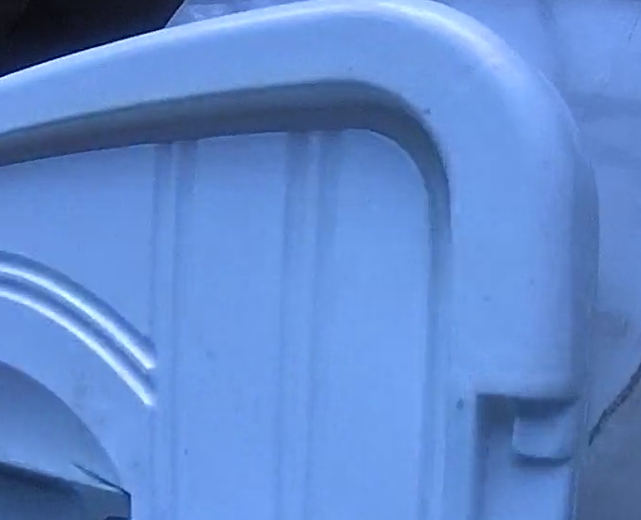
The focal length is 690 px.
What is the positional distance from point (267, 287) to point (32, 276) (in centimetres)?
5.9

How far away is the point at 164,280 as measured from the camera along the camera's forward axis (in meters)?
0.123

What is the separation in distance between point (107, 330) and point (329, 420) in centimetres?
4.9

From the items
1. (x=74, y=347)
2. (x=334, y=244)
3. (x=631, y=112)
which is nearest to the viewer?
(x=334, y=244)

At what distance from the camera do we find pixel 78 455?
0.427 ft

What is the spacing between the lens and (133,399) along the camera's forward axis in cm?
12.3

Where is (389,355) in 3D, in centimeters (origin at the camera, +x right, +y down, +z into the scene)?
(1.0, 1.4, 10.2)

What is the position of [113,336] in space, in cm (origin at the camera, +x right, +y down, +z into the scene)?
(-3.9, 1.4, 12.7)

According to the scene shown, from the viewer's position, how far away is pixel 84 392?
0.424ft

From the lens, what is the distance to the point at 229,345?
0.115m

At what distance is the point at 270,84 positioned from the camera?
0.110 metres

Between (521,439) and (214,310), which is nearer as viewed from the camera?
(521,439)

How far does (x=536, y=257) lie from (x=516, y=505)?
34mm

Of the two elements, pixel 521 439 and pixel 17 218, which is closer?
pixel 521 439

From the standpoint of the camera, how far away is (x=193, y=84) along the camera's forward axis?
4.64 inches

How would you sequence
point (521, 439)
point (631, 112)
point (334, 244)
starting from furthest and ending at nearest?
point (631, 112) > point (334, 244) > point (521, 439)

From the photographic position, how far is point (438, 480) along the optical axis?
0.095 meters

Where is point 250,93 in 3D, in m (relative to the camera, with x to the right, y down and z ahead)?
(-0.011, -0.027, 0.112)

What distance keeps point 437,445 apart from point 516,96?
0.050 m

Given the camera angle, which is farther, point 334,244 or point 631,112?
point 631,112

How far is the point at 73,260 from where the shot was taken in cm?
13.5

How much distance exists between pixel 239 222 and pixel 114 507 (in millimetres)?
59

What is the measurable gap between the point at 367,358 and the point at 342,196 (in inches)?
1.00
